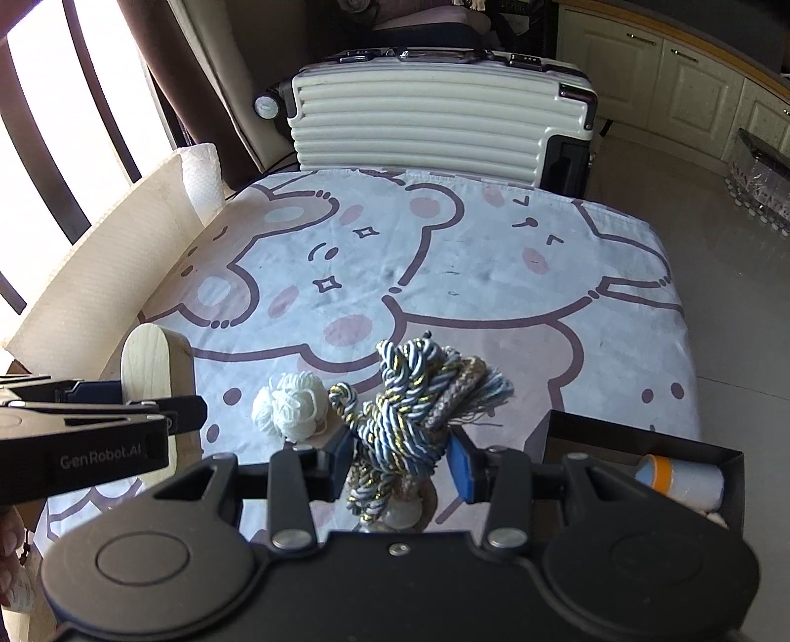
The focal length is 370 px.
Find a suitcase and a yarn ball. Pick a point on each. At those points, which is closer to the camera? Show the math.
Suitcase: at (511, 116), depth ~ 42.9 cm
Yarn ball: at (289, 409), depth ~ 28.0 cm
Comparison: 28.0 < 42.9
Answer: yarn ball
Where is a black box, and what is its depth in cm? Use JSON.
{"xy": [563, 433], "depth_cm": 25.5}
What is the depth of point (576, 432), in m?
0.25
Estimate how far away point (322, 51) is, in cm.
62.5
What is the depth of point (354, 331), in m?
0.38
